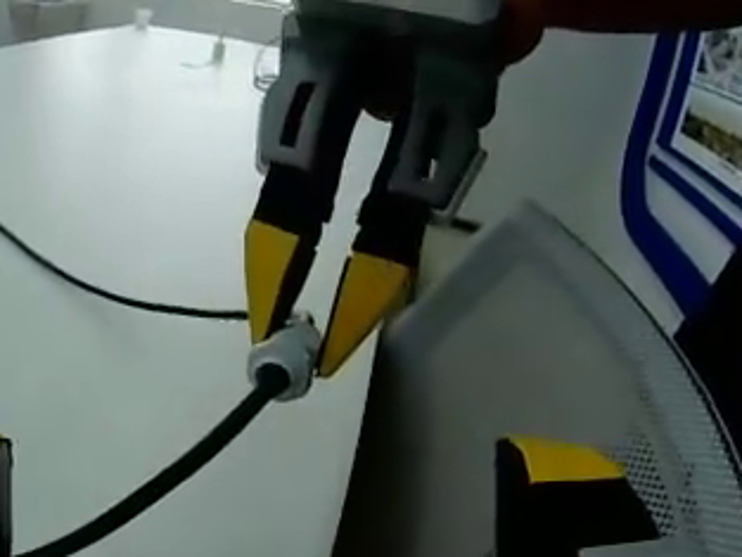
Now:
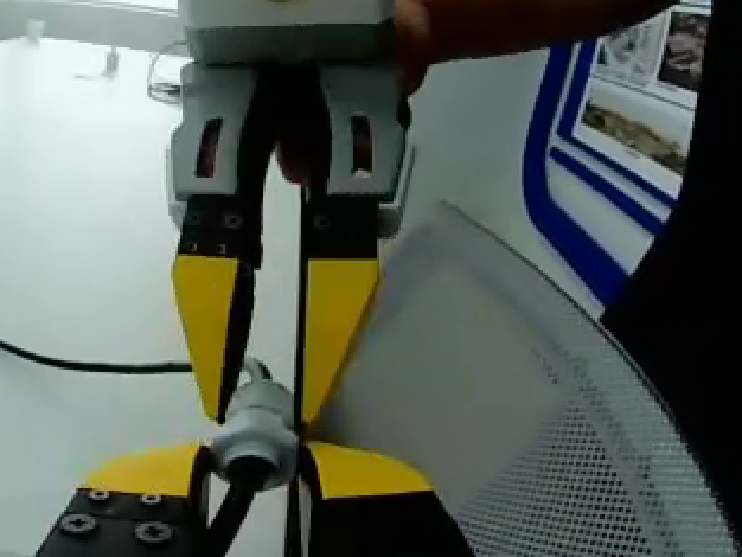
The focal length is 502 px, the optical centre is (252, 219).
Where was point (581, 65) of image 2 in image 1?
[682, 71]
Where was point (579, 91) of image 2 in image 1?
[679, 99]
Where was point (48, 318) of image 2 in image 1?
[142, 284]
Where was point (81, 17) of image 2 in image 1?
[189, 7]
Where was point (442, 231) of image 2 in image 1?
[523, 228]
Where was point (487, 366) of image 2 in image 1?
[552, 355]
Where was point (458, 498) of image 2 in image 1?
hidden
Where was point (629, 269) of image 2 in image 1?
[718, 287]
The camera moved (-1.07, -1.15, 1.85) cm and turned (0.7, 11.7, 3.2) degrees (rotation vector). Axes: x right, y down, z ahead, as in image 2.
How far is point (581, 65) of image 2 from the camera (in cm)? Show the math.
Match in image 1: (682, 71)
Lens distortion: too large to triangulate
Depth by eye ~ 167.4 cm
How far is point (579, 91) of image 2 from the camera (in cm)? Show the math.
Match in image 1: (679, 99)
Lens distortion: too large to triangulate
Depth by eye ~ 168.9 cm
